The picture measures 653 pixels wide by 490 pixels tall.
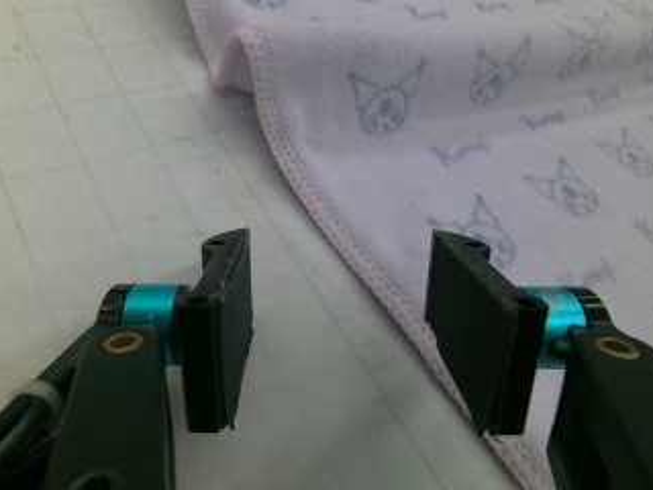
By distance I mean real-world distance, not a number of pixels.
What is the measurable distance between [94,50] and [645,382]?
169 millimetres

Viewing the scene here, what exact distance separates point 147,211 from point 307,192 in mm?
47

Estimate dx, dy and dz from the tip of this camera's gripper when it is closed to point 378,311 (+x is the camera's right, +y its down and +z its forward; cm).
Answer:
(1.2, 1.0, 0.7)

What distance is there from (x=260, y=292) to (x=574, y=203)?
0.439 ft

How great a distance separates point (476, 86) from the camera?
180 mm

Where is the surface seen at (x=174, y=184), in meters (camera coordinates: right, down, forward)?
(-0.043, -0.017, 0.123)

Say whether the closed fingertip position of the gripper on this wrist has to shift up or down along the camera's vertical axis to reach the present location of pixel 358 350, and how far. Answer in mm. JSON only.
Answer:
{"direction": "down", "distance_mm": 19}

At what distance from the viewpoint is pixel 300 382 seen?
104 mm

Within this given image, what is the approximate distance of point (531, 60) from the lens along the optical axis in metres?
0.19

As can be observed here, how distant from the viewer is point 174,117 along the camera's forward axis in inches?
5.41

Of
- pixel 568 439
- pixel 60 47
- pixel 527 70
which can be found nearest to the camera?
pixel 568 439

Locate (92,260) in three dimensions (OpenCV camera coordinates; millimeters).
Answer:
(-57, 4, 104)

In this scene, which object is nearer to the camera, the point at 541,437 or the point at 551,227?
the point at 541,437

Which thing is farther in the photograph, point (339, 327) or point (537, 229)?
point (537, 229)

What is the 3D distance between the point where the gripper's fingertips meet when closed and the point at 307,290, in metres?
0.01

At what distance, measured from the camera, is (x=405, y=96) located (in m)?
0.16

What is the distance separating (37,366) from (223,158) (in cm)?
7.5

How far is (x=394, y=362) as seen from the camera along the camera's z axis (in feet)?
0.38

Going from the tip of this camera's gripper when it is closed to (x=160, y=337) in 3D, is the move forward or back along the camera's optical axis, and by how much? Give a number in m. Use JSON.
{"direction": "back", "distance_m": 0.046}

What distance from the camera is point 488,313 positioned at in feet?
0.25

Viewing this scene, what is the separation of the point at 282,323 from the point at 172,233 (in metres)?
0.04

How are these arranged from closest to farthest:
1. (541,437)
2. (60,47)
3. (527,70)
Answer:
1. (541,437)
2. (60,47)
3. (527,70)

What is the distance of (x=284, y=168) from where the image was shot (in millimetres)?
138

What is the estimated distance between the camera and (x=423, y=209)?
0.15 meters

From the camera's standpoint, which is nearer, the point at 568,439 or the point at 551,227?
the point at 568,439

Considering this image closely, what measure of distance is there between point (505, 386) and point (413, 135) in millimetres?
115

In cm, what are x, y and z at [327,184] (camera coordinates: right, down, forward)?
(0.0, -1.9, 14.3)
